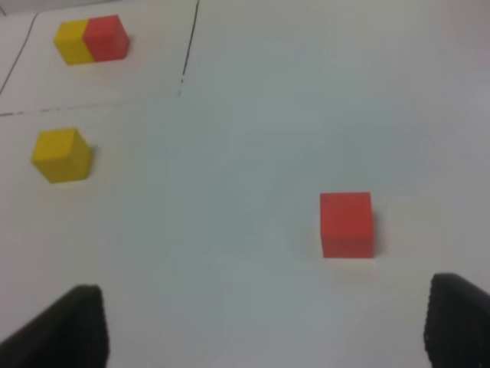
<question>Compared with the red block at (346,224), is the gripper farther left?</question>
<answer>Yes.</answer>
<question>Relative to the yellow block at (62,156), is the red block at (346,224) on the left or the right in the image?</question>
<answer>Right.</answer>
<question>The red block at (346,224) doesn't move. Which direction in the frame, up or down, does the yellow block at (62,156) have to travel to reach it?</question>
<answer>Down.</answer>
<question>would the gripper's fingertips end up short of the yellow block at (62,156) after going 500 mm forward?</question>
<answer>No.</answer>
